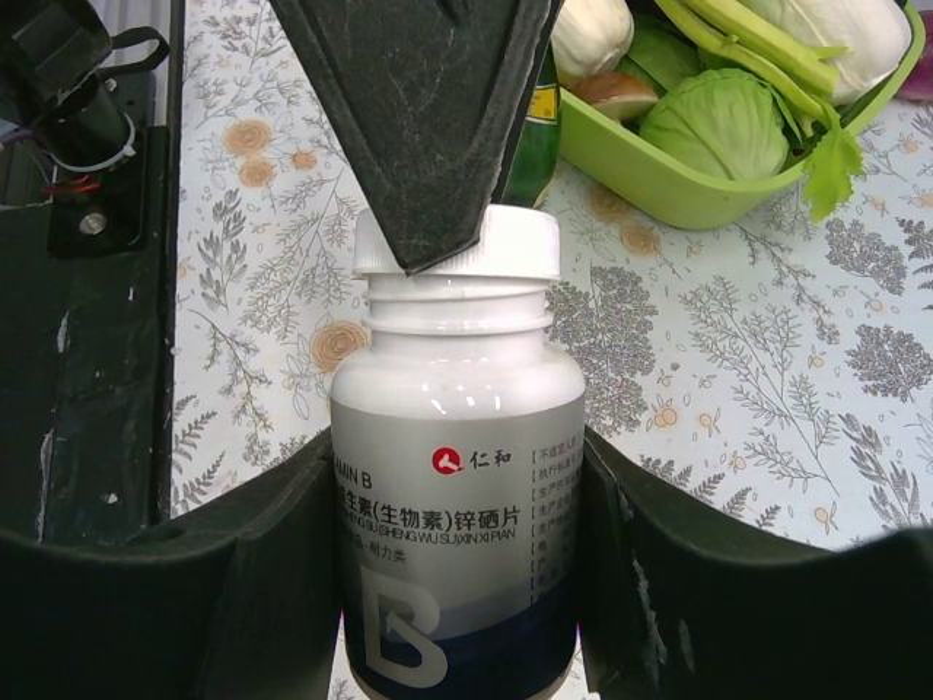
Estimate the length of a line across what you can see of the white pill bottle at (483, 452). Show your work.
Physical span ≈ 4.6 cm
Endpoints: (334, 452), (582, 452)
Span in the image = 582 - 334 = 248 px
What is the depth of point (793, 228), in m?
0.445
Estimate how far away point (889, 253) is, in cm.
43.7
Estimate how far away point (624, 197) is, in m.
0.442
